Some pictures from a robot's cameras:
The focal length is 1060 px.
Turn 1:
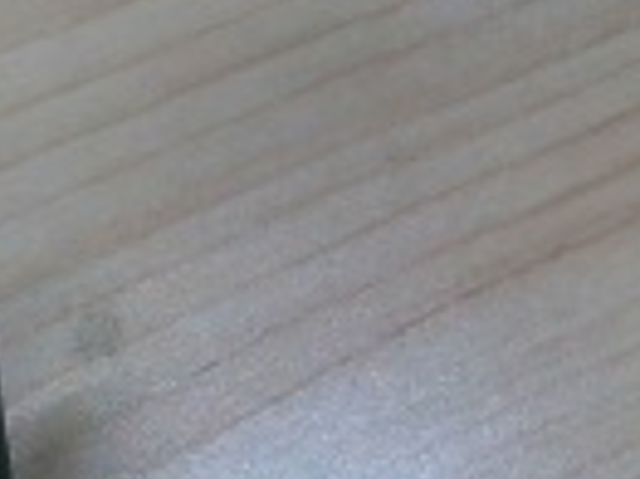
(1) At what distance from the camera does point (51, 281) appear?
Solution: 11.4 centimeters.
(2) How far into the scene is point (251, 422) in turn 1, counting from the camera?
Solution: 10.5 centimeters.
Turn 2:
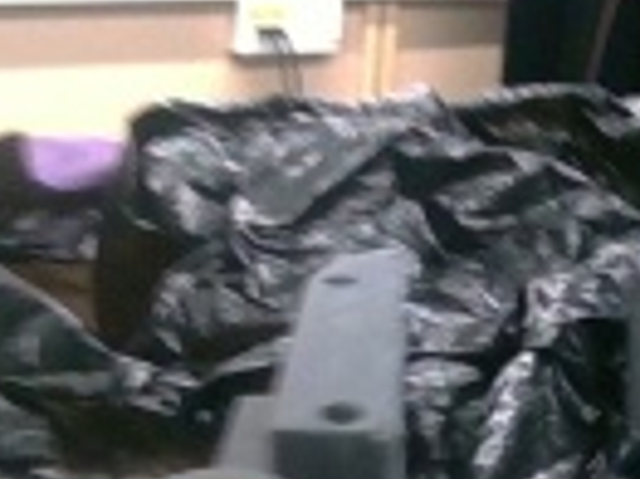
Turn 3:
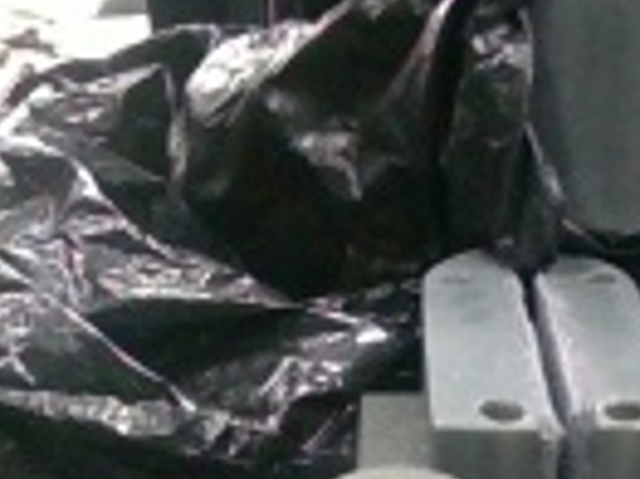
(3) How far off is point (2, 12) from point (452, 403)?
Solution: 207.5 centimeters.
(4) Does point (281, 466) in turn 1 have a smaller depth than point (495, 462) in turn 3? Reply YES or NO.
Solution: NO.
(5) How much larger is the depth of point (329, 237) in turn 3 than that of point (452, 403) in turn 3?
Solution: 4.6 centimeters.
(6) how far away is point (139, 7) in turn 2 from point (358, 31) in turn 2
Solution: 35.2 centimeters.
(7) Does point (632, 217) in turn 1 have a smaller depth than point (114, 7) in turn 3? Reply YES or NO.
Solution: YES.
